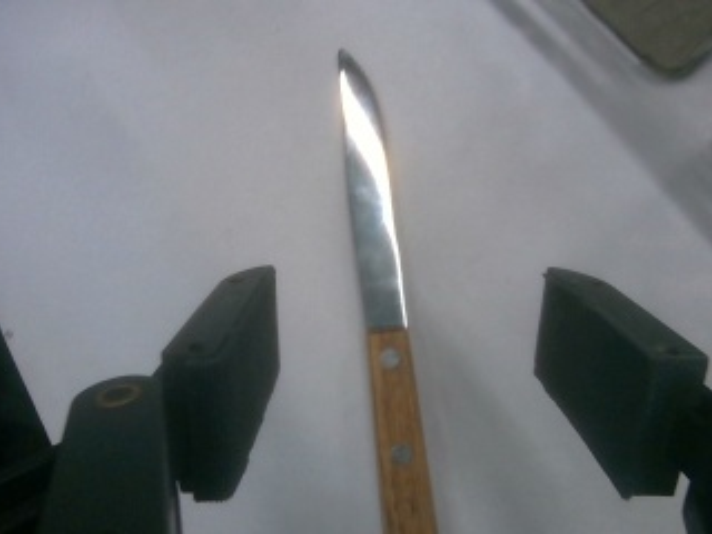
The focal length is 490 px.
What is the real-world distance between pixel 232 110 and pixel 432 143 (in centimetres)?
7.7

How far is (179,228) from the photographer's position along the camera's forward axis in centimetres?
17.5

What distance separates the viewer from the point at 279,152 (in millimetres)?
179

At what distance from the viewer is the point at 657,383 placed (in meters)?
0.067

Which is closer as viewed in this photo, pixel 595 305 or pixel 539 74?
pixel 595 305

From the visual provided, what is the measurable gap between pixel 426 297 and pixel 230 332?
9.5 cm

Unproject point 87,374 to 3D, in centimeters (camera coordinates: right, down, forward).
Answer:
(-9.1, 3.7, 16.5)

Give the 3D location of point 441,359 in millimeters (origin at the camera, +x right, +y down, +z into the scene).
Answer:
(28, 30, 156)

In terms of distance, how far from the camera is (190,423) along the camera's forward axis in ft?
0.227

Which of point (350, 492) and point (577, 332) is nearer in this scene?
point (577, 332)

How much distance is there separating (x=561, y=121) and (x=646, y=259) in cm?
5.6

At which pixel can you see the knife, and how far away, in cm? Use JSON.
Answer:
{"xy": [383, 290], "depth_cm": 16.2}

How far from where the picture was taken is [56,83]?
0.196 metres

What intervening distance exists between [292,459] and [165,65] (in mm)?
157

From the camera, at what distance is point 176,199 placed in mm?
178

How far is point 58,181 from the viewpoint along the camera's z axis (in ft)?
0.606

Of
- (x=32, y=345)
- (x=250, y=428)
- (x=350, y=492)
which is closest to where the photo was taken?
(x=250, y=428)

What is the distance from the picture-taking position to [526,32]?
0.180m
